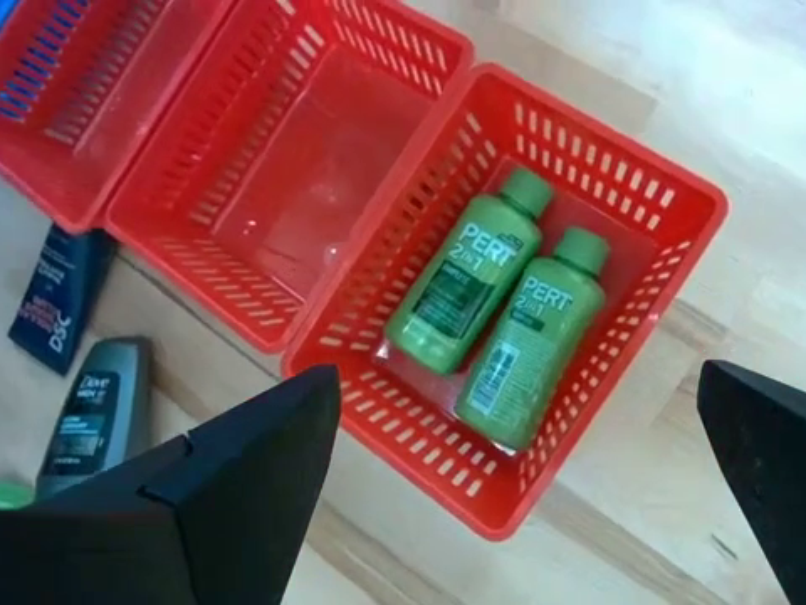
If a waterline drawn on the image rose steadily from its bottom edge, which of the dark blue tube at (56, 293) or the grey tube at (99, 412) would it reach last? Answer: The dark blue tube
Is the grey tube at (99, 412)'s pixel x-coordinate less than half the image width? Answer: Yes
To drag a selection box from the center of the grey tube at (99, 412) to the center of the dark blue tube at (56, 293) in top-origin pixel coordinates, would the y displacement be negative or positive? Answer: Negative
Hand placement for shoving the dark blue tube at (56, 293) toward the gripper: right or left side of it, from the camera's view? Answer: Left
